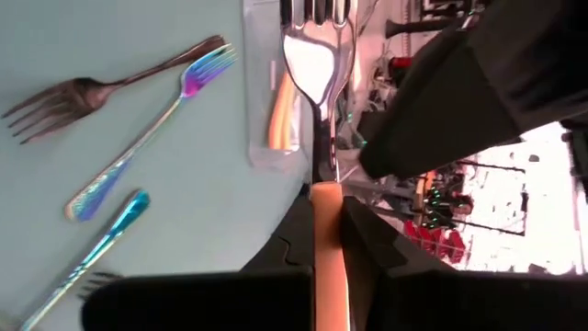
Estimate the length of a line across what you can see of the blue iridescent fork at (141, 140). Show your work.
True span ≈ 22.3 cm
Endpoints: (70, 219), (229, 44)
Apparent span = √((229 - 70)² + (219 - 44)²) = 236 px
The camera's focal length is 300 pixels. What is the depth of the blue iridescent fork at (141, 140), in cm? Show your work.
Distance = focal length × true span / apparent span = 300 × 22.3 / 236 = 28.3 cm
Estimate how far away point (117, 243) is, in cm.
24.6
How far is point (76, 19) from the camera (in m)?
0.197
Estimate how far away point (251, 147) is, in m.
0.392
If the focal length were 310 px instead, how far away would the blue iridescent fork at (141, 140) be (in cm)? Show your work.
Distance = focal length × true span / apparent span = 310 × 22.3 / 236 = 29.3 cm
